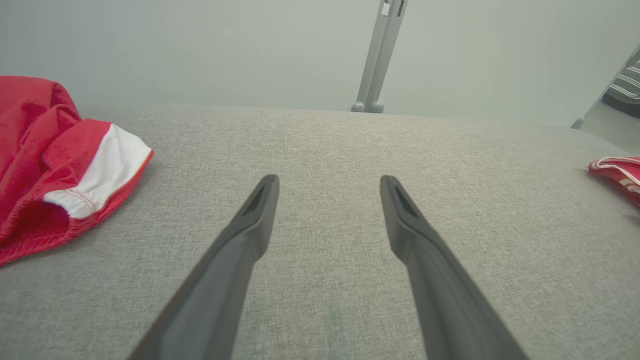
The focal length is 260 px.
pixel (432, 322)–pixel (364, 260) distance (millimeters): 125
pixel (201, 217) range from camera (millimeters): 193
pixel (387, 88) camera depth (millimeters): 727
depth at pixel (282, 220) (millimeters): 201
pixel (432, 322) or pixel (364, 260) farther away: pixel (364, 260)
which nearer pixel (355, 293) or pixel (539, 138): pixel (355, 293)
pixel (355, 293) distance from pixel (539, 138) (millimeters): 456
distance between pixel (201, 217) and pixel (282, 220) (millimeters): 61
